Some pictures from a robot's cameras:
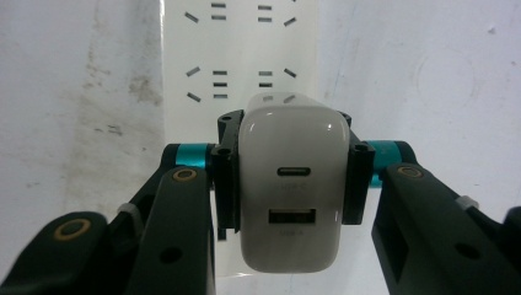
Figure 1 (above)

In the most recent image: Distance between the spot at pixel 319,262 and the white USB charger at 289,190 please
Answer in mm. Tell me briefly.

I get 29 mm.

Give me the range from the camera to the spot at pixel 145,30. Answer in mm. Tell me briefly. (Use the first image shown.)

The spot at pixel 145,30 sits about 165 mm away.

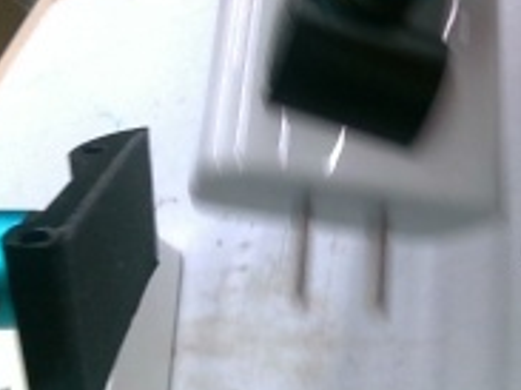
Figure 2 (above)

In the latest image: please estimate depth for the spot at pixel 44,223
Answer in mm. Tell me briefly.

It's roughly 80 mm from the lens.

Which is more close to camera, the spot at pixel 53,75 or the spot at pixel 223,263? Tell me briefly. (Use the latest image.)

Going with the spot at pixel 223,263.

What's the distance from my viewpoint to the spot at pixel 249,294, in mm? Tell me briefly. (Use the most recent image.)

Its depth is about 237 mm.

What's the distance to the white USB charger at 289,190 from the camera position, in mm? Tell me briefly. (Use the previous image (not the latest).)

85 mm.

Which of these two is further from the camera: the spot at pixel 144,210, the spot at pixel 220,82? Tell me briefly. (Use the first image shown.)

the spot at pixel 220,82

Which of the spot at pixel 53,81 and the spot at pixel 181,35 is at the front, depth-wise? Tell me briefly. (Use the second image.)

The spot at pixel 181,35 is closer.

